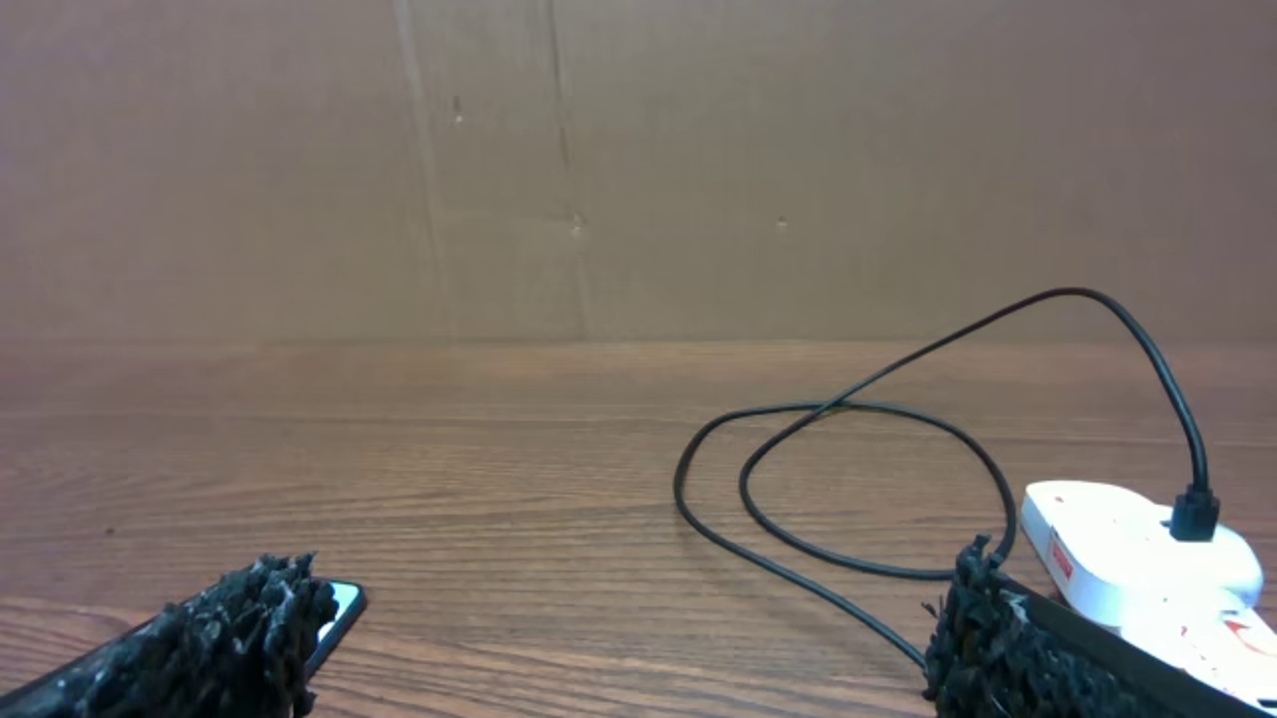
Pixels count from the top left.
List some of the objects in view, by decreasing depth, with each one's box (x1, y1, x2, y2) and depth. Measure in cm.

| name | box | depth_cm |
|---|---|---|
| smartphone | [0, 580, 367, 716] | 34.5 |
| white power strip | [1022, 481, 1277, 716] | 27.8 |
| black power cable | [672, 287, 1219, 666] | 26.4 |

